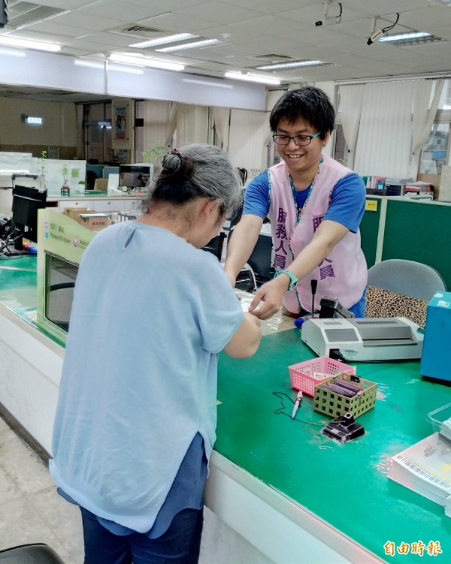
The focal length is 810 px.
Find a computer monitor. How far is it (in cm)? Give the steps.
Position in the image: (26, 212)
Opposite edges: (20, 249), (30, 186)
Size in pixels = sqrt((30 - 20)**2 + (249 - 186)**2) = 64 px
True size ~ 35.4 cm
Distance from the camera = focal length * true size / size in pixels = 810 * 35.4 / 64 = 448.0 cm
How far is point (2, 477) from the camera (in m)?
3.34
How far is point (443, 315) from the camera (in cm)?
236.0
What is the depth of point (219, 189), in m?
1.97
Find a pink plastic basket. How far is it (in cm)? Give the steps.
Position in the image: (313, 368)
Opposite edges: (291, 379), (353, 366)
Size in pixels = sqrt((353 - 291)**2 + (379 - 366)**2) = 63 px
True size ~ 18.5 cm
Distance from the camera = focal length * true size / size in pixels = 810 * 18.5 / 63 = 237.9 cm
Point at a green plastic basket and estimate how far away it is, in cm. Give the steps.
Position in the image: (344, 402)
Opposite edges: (313, 402), (376, 393)
Size in pixels = sqrt((376 - 313)**2 + (402 - 393)**2) = 64 px
True size ~ 17.0 cm
Distance from the camera = focal length * true size / size in pixels = 810 * 17.0 / 64 = 215.2 cm
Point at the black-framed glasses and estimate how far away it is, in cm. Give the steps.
Position in the image: (295, 139)
Opposite edges: (274, 140), (320, 134)
Size in pixels = sqrt((320 - 274)**2 + (140 - 134)**2) = 46 px
True size ~ 14.9 cm
Distance from the camera = focal length * true size / size in pixels = 810 * 14.9 / 46 = 262.4 cm
